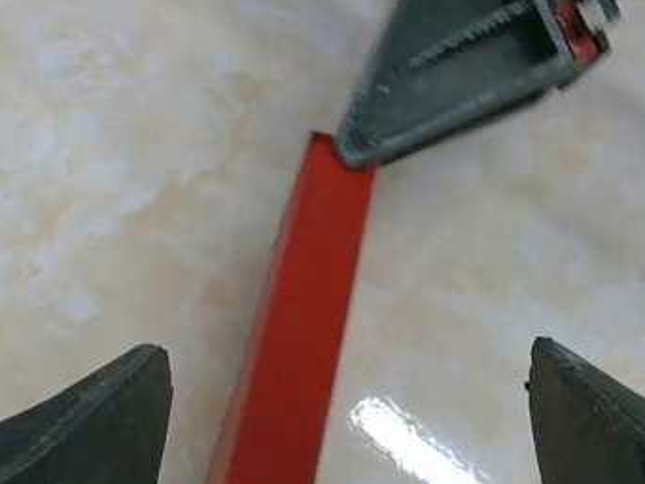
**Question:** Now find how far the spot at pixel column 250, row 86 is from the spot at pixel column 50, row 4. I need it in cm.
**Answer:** 11 cm

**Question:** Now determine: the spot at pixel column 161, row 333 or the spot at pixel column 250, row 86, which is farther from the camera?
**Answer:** the spot at pixel column 250, row 86

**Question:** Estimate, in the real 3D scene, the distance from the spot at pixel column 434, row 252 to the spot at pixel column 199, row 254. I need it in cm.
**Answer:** 10 cm

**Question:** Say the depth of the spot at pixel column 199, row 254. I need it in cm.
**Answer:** 32 cm

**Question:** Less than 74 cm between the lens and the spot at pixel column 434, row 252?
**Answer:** yes

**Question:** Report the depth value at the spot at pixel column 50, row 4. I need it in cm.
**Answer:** 38 cm

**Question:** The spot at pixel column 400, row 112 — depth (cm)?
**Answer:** 25 cm

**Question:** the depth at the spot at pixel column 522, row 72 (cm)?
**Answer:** 25 cm

